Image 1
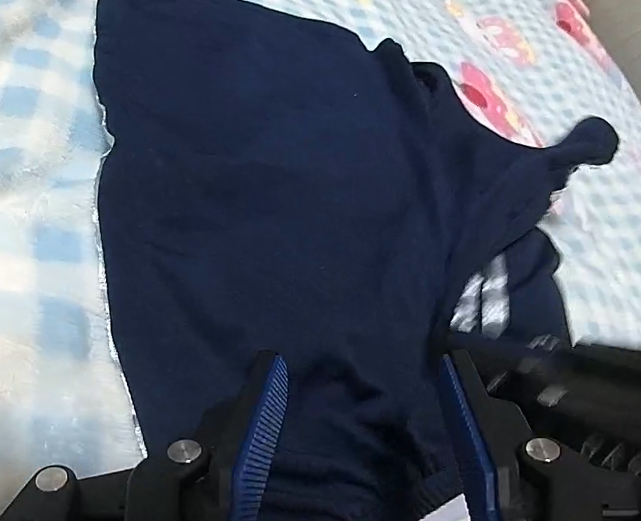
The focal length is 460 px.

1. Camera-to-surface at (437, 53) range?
41.1 cm
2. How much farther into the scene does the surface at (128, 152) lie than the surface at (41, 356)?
5.3 cm
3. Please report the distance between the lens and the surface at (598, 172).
43.7 cm
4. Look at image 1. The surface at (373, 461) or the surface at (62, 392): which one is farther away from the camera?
the surface at (373, 461)
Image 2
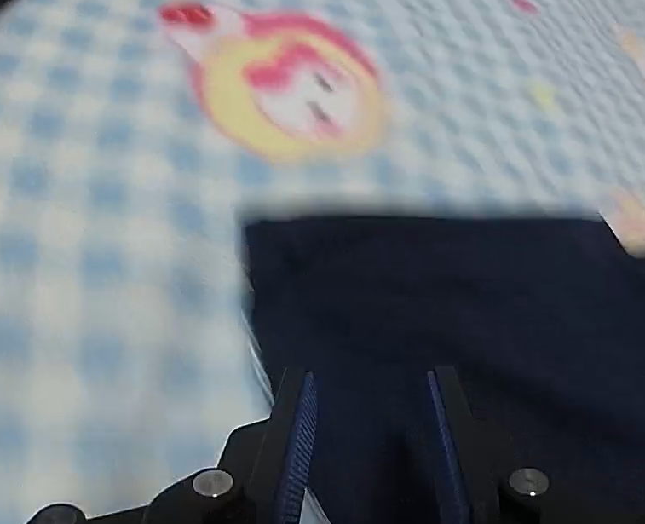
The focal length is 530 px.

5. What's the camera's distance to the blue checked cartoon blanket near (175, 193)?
18.6 cm
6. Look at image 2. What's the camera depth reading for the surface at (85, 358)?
14.3 cm
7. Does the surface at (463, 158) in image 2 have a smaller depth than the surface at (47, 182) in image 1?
no
